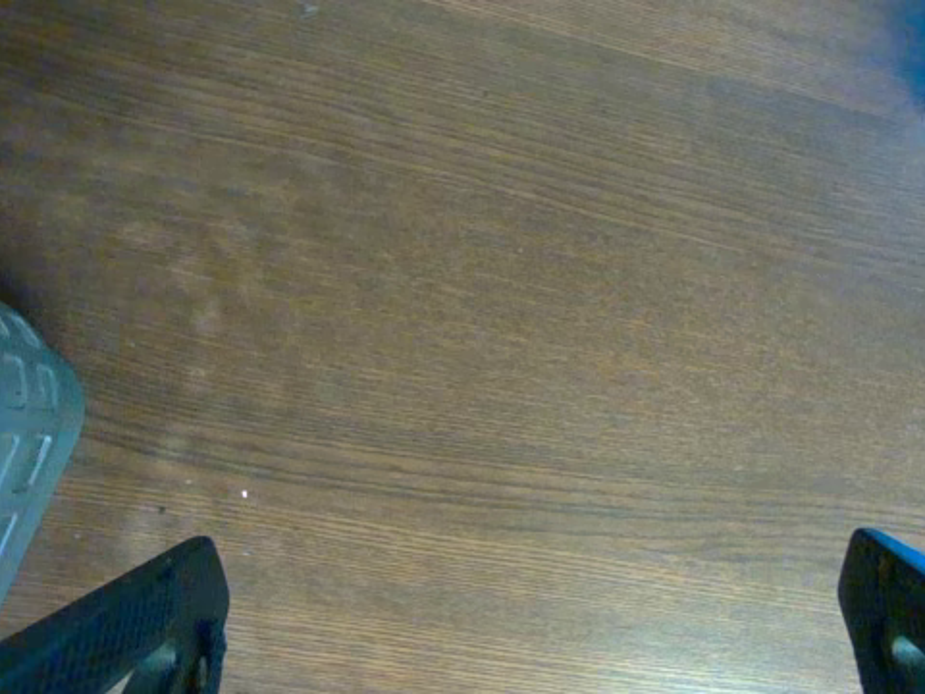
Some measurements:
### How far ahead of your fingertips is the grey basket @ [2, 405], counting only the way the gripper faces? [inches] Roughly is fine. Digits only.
4

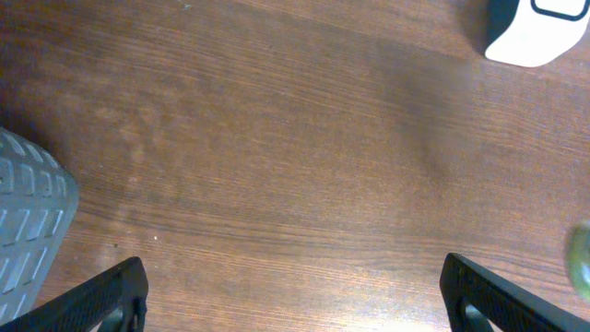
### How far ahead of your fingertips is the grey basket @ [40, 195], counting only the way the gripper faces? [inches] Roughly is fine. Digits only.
4

